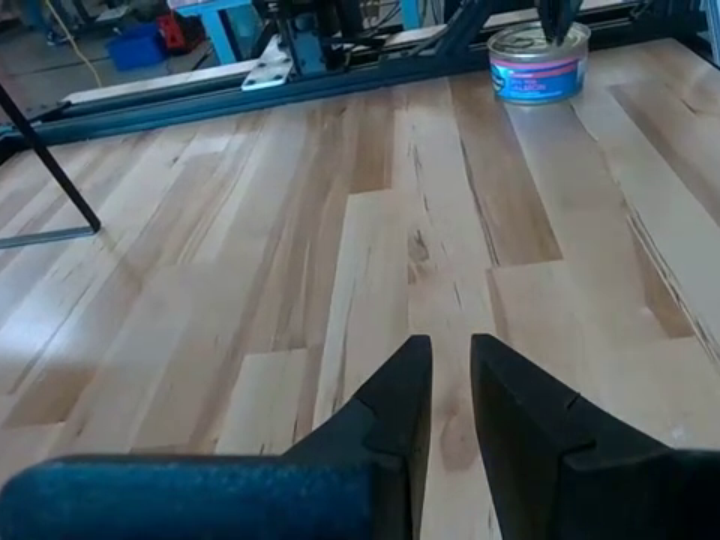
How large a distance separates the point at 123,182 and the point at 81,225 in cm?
6.8

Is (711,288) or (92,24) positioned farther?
(92,24)

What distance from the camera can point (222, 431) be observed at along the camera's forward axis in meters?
0.23

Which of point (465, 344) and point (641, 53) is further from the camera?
point (641, 53)

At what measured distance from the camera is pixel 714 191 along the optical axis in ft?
0.89

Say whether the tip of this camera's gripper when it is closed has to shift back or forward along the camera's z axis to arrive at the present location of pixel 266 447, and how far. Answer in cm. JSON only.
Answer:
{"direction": "forward", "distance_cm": 11.1}

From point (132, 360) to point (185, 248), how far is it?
102mm

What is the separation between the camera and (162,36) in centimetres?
377.9

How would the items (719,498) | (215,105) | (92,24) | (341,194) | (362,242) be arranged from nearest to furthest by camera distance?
(719,498), (362,242), (341,194), (215,105), (92,24)

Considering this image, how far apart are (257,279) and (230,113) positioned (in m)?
0.30

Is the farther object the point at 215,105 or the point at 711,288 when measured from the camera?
the point at 215,105

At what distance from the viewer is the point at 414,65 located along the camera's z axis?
0.50 metres

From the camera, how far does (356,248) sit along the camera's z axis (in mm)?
314

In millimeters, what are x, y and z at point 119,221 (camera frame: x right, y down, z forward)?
(-194, -40, 417)

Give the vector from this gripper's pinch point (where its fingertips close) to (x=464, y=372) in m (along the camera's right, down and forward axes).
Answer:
(0.027, 0.027, 0.113)

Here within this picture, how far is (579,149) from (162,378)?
311 mm

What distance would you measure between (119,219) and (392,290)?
263 millimetres

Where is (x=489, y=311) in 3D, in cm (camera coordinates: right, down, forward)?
(6.7, 2.1, 24.6)

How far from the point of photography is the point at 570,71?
1.288 ft

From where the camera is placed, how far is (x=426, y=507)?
180 mm

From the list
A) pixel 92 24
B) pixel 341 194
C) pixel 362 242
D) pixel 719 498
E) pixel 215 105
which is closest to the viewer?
pixel 719 498

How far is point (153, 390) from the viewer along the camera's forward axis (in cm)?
26.2

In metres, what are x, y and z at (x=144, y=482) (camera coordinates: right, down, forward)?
(-0.015, 0.015, 0.037)

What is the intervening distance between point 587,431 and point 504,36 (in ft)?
1.48

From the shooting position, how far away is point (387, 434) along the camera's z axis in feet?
0.20

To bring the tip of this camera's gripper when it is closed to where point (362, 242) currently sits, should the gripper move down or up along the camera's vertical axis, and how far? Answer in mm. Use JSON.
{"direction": "up", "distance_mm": 38}

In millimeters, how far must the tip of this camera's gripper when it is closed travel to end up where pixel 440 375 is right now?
121
